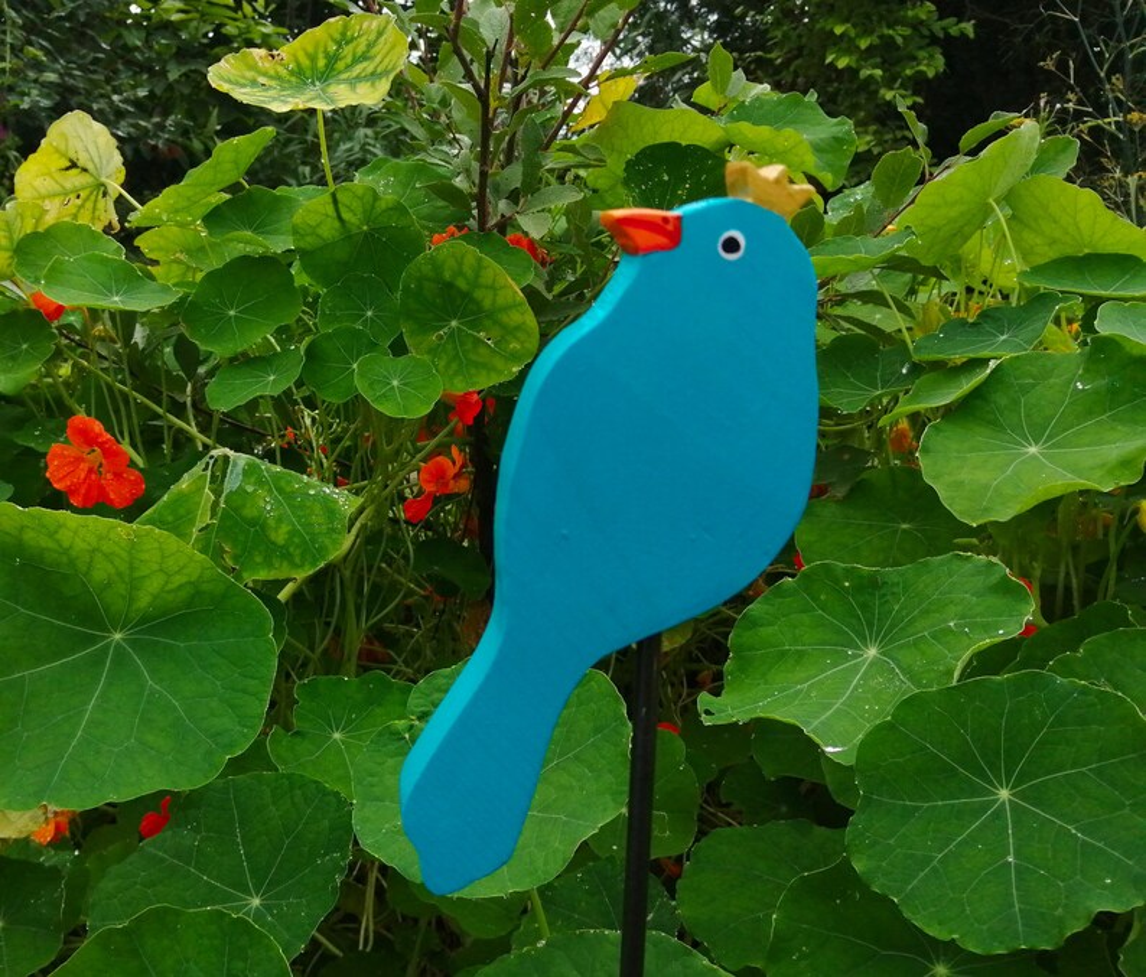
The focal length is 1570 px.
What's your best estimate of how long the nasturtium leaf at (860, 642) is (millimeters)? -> 149
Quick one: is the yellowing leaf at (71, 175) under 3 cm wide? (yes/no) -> No
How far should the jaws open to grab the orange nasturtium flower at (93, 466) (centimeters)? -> 4
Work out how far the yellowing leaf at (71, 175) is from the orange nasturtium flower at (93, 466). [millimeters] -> 220
